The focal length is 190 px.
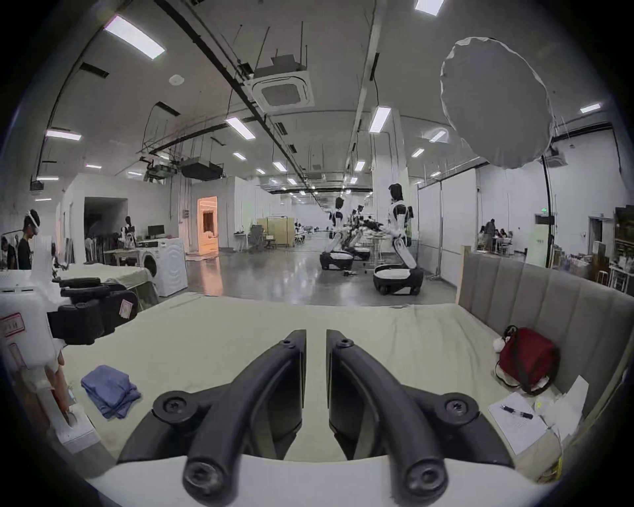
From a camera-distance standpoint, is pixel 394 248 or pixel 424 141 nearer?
pixel 394 248

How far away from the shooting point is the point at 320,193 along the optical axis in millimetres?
8230

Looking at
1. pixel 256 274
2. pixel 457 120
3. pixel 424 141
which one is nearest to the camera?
pixel 457 120

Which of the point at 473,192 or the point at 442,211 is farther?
the point at 442,211

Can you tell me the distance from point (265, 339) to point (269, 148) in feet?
28.776

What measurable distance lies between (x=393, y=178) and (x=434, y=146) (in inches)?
146.73

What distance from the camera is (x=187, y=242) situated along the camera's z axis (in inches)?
262.58

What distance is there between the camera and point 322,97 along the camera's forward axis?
4.405 m

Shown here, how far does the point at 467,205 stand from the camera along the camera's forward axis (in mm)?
2048

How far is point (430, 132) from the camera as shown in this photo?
5608mm

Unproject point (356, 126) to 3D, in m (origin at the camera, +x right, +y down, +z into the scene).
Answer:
(1.256, -4.046, 5.021)

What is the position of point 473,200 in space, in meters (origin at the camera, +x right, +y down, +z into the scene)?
(2.124, -0.730, 1.908)

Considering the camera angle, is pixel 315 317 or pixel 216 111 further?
pixel 216 111

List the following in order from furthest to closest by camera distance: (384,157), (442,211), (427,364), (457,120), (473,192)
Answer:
(384,157)
(442,211)
(473,192)
(457,120)
(427,364)

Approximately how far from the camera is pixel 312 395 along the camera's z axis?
1.439 ft

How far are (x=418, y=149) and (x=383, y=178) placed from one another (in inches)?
140.80

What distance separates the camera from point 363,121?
5628 mm

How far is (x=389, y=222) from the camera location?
8.373 ft

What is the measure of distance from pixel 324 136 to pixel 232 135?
3967mm

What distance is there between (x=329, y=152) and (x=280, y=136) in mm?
2469

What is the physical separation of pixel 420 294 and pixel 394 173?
4.481 m

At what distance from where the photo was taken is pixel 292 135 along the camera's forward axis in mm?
6925

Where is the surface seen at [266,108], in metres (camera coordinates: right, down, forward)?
(-0.949, -2.743, 2.757)
